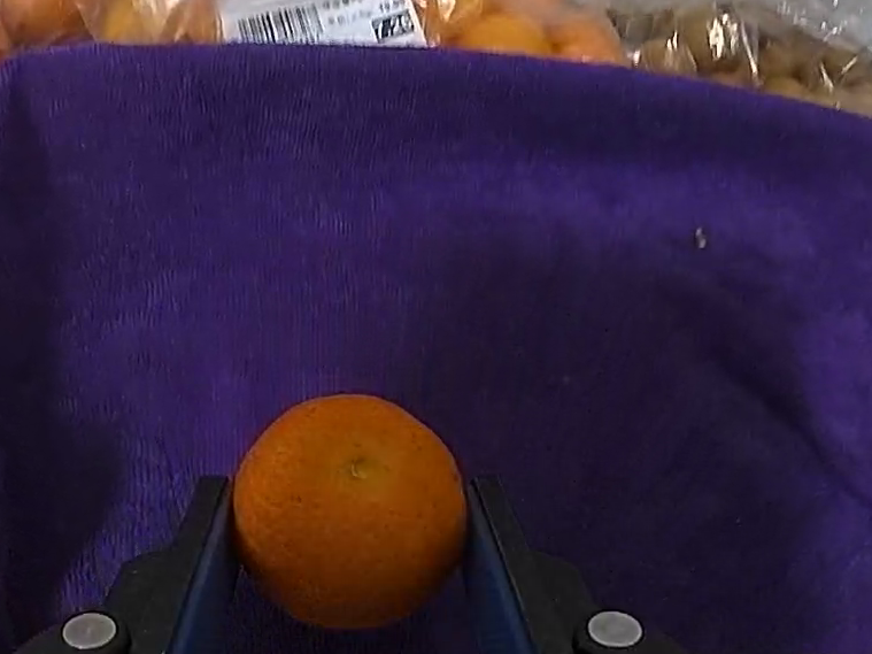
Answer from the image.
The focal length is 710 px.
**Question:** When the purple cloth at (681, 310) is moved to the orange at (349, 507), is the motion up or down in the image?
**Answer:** down

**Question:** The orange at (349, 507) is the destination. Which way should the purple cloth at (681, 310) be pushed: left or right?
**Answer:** left

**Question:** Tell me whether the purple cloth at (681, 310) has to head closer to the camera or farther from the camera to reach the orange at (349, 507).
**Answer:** closer

